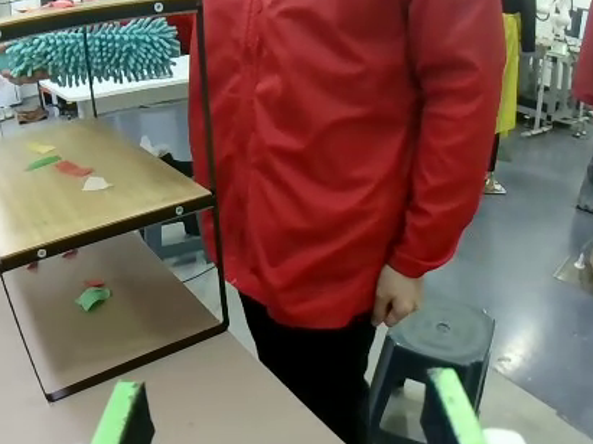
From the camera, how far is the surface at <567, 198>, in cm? About 302.4 centimetres.
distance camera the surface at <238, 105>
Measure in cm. About 59.9 centimetres.
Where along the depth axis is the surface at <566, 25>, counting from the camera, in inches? About 159.5 inches.
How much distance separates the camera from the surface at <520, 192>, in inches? About 122.0 inches.
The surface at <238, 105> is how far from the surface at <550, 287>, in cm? About 199.5 centimetres.
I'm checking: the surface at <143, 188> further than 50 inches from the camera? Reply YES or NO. NO.
